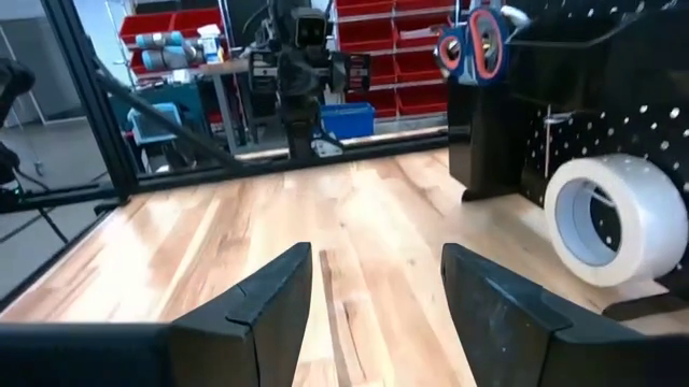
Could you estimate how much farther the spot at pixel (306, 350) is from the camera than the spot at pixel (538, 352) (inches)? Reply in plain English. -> From the camera, the spot at pixel (306, 350) is more distant than the spot at pixel (538, 352) by 9.2 in.
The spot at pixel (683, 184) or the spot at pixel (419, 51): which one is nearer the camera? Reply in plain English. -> In this photo, of the spot at pixel (683, 184) and the spot at pixel (419, 51), the one closer to the camera is the spot at pixel (683, 184).
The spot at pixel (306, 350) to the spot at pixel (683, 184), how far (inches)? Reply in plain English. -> Measured in 3D, the distance from the spot at pixel (306, 350) to the spot at pixel (683, 184) is 12.7 in.
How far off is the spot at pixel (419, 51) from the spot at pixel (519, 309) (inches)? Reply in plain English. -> The spot at pixel (519, 309) and the spot at pixel (419, 51) sit about 153.6 in from each other.
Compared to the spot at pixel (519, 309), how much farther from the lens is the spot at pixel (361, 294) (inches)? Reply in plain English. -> With the spot at pixel (519, 309) set to zero depth, the spot at pixel (361, 294) sits at 11.4 in.
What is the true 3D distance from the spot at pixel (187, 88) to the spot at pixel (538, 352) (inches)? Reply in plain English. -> The spot at pixel (538, 352) lies at a distance from the spot at pixel (187, 88) of about 108.4 in.
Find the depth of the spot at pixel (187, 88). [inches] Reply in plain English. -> The distance from the camera to the spot at pixel (187, 88) is 96.1 in.
